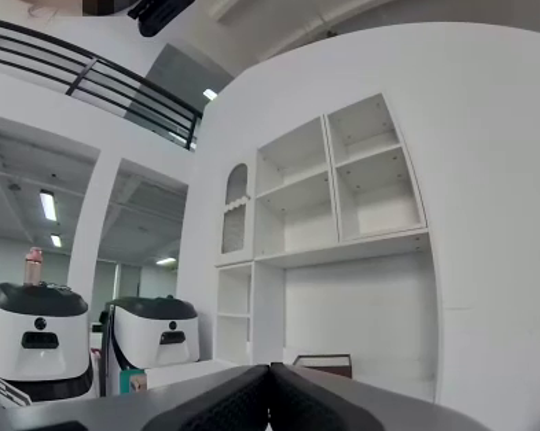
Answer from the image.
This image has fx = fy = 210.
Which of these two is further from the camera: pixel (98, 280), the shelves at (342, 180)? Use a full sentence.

Comparing the shelves at (342, 180) and pixel (98, 280), the more distant object is pixel (98, 280).

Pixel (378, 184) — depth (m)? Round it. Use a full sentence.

Seen from the camera, pixel (378, 184) lies at a depth of 0.85 m.

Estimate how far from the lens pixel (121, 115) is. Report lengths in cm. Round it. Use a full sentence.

In this image, the depth of pixel (121, 115) is roughly 198 cm.

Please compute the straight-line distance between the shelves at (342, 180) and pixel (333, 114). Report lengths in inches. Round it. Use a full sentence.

As the crow flies, the shelves at (342, 180) to pixel (333, 114) is 13 in.

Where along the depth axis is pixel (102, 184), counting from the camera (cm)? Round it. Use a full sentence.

The camera is separated from pixel (102, 184) by 154 cm.

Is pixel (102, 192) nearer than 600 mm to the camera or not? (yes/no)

No.

